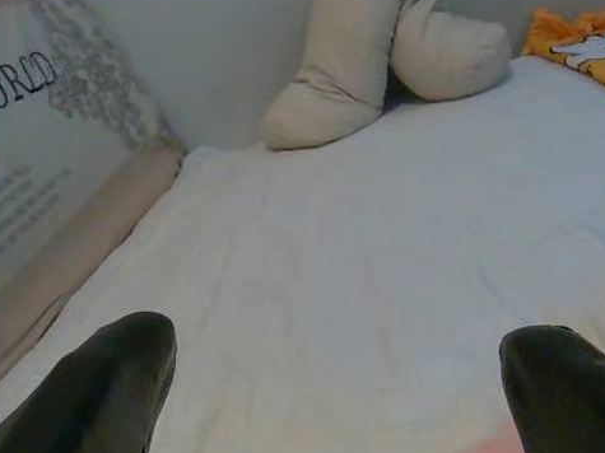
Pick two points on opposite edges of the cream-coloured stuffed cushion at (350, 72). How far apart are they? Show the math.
Physical span ~ 17.7 cm
Endpoints: (304, 53), (384, 86)
Span in pixels = sqrt((384 - 304)**2 + (86 - 53)**2) = 87 px
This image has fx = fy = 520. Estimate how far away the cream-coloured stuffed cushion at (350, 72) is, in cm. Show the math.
Distance = focal length * physical span / span in pixels = 520 * 17.7 / 87 = 105.8 cm
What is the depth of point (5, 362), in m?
0.65
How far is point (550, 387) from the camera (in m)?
0.08
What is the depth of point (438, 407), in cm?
37.1
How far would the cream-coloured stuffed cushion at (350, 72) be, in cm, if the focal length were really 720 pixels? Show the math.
Distance = focal length * physical span / span in pixels = 720 * 17.7 / 87 = 146.5 cm
